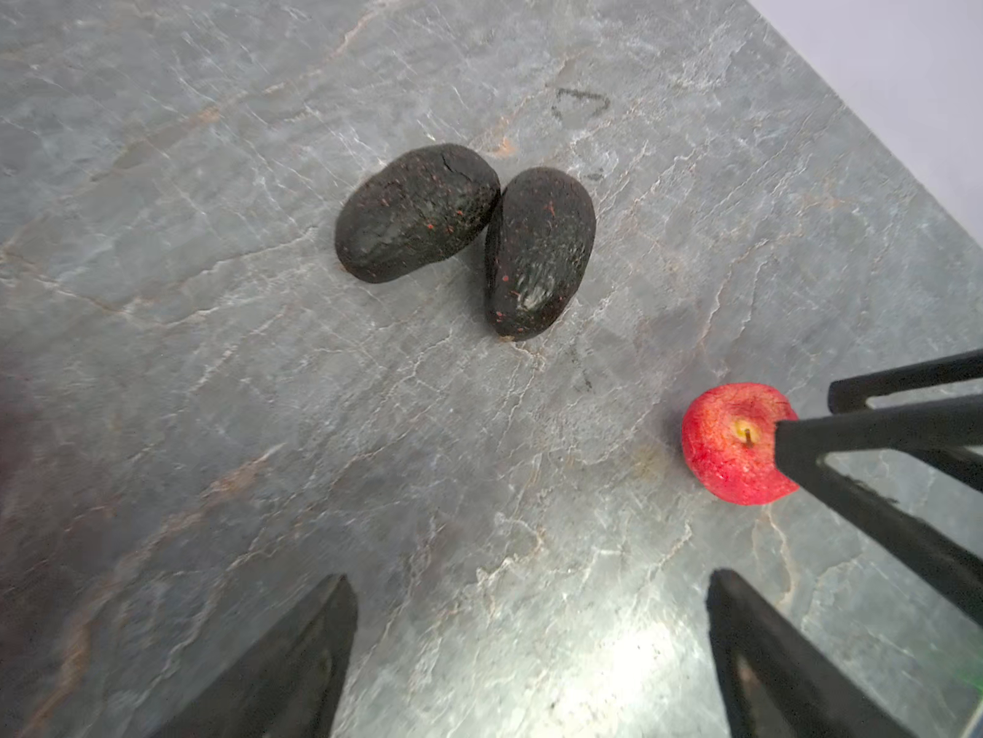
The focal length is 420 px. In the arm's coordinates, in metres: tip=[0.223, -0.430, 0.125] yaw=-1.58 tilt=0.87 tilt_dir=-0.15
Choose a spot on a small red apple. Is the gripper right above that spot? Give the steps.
Small red apple: pixel (730, 421)
Spot straight below the gripper: (476, 574)
Error right in the picture: about 0.112 m
Error up in the picture: about 0.061 m
Picture right, in the arm's axes = (cos(yaw), sin(yaw)) = (cos(-1.58), sin(-1.58)) = (-0.009, -1.000)
Picture up, in the arm's axes = (-sin(yaw), cos(yaw)) = (1.000, -0.009)
Move = error right * picture right + error up * picture up = 0.112 * (-0.009, -1.000) + 0.061 * (1.000, -0.009) = (0.060, -0.113) m
Goal = tip + move = (0.223, -0.430) + (0.060, -0.113) = (0.283, -0.543) m
Length of the move = sqrt(0.060^2 + (-0.113)^2) = 0.128 m
Lined up (within 0.02 m)? 0.128 >= 0.02, so no
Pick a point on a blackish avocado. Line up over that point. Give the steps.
Blackish avocado: pixel (414, 213)
Spot straight below the gripper: (476, 574)
Error right in the picture: about -0.040 m
Error up in the picture: about 0.151 m
Picture right, in the arm's axes = (cos(yaw), sin(yaw)) = (cos(-1.58), sin(-1.58)) = (-0.009, -1.000)
Picture up, in the arm's axes = (-sin(yaw), cos(yaw)) = (1.000, -0.009)
Move = error right * picture right + error up * picture up = -0.040 * (-0.009, -1.000) + 0.151 * (1.000, -0.009) = (0.151, 0.039) m
Goal = tip + move = (0.223, -0.430) + (0.151, 0.039) = (0.374, -0.391) m
Length of the move = sqrt(0.151^2 + 0.039^2) = 0.156 m
Lined up before the move (within 0.02 m)? 0.156 >= 0.02, so no
